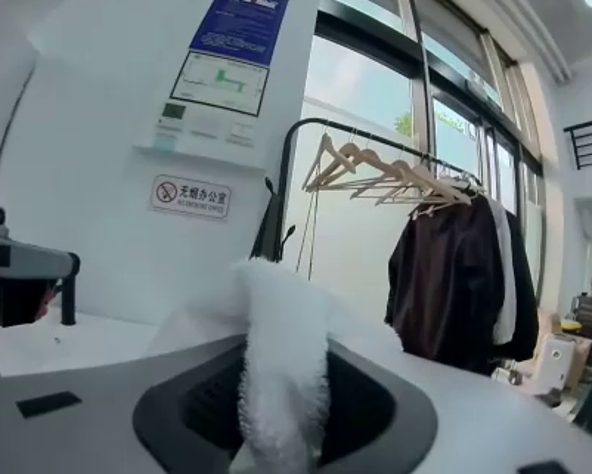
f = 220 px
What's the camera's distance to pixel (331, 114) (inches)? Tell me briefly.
In this image, the depth of pixel (331, 114) is roughly 45.5 in.
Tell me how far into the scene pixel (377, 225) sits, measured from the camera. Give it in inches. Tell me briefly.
The range from the camera to pixel (377, 225) is 43.3 in.
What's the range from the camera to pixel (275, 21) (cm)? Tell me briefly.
The range from the camera to pixel (275, 21) is 66.7 cm.
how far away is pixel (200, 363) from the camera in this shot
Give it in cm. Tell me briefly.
From where the picture was taken, pixel (200, 363) is about 7.6 cm away.
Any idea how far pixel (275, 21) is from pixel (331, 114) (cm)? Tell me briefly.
Pixel (275, 21) and pixel (331, 114) are 59.0 cm apart.
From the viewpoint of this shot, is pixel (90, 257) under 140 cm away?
Yes
